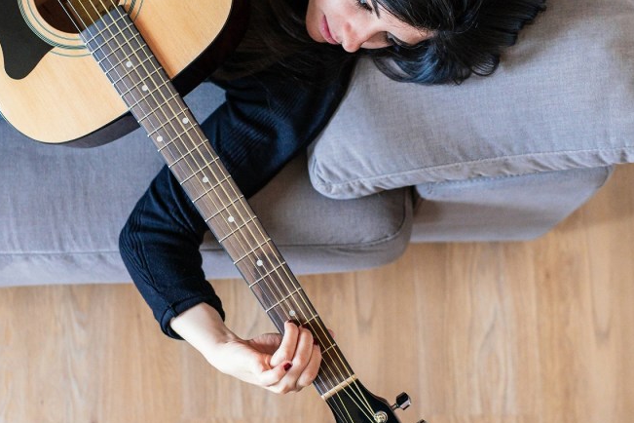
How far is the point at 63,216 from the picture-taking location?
3.84 ft

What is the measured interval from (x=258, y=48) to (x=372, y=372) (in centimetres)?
74

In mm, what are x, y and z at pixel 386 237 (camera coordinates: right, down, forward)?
(105, 39, 1208)

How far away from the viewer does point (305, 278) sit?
157 centimetres

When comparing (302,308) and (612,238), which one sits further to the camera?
(612,238)

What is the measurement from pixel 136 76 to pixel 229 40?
0.43ft

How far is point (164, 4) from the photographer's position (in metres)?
0.99

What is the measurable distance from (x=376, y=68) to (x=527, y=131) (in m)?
0.21

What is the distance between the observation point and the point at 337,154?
1.07 m

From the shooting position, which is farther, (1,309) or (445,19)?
(1,309)

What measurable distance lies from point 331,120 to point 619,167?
810mm

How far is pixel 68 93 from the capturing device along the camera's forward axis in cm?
100

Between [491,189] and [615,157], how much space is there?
18 centimetres

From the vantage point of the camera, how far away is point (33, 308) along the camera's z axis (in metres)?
1.54

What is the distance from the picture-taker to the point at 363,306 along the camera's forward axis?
1562 mm

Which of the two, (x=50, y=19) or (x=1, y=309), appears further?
(x=1, y=309)

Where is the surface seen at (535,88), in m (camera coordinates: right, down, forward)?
(0.28, -0.16, 1.00)

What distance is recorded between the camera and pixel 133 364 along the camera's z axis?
1.53m

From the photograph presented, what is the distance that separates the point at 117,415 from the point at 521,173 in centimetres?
90

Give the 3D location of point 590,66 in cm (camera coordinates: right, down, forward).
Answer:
(34, -18, 99)

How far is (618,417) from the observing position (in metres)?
1.54
